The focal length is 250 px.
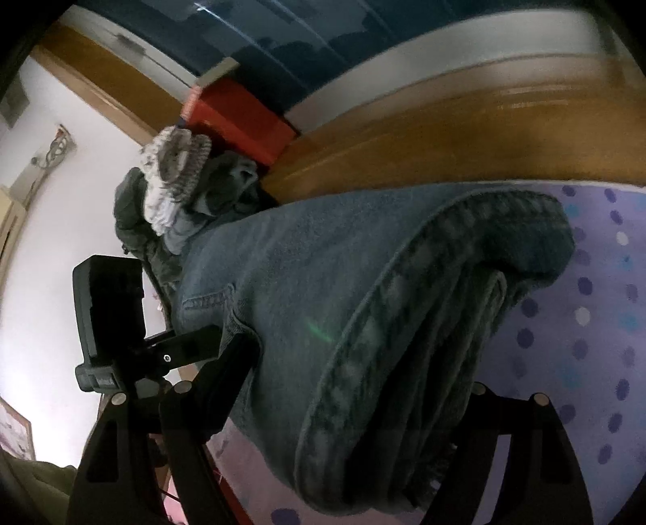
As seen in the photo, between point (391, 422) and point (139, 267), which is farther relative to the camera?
point (139, 267)

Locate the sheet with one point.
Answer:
(586, 323)

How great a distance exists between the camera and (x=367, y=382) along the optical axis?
0.064 meters

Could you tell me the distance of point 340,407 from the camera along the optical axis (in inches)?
2.43

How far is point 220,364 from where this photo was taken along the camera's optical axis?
0.085 meters

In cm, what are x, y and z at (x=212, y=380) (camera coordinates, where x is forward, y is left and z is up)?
(7.6, 4.0, -4.0)

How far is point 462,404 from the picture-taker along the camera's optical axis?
6.7 centimetres

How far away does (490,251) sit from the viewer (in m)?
0.079

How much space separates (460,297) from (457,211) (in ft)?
0.095

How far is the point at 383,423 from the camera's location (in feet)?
0.216

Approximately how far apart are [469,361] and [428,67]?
0.358 meters

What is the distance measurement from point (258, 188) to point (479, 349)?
0.479m

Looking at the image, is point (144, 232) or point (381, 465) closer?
point (381, 465)

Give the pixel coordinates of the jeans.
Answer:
[363, 291]

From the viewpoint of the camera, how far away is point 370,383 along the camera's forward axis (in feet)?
0.212

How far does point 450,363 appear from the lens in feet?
0.239

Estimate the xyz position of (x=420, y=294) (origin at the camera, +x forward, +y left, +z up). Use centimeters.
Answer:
(6.9, -2.8, -0.7)

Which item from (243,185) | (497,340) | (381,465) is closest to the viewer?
(381,465)

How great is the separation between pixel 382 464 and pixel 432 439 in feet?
0.069
